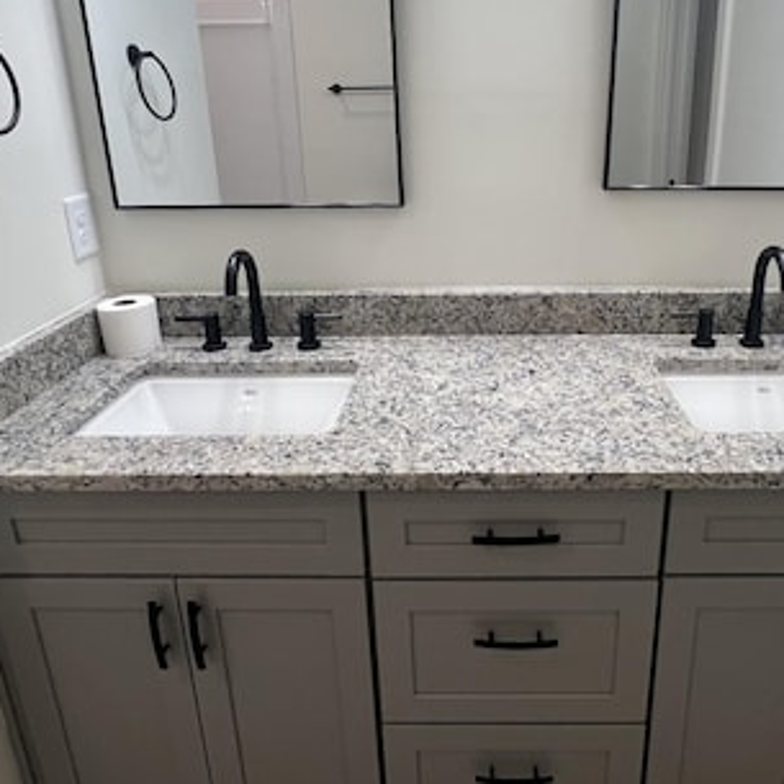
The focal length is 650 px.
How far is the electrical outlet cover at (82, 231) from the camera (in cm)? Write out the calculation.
Opposite edges: (75, 194), (86, 259)
Real size ≈ 14.2 cm
Apparent size = √((86 − 75)² + (259 − 194)²) = 66 px
Depth = focal length × real size ÷ apparent size = 650 × 14.2 ÷ 66 = 139.8 cm
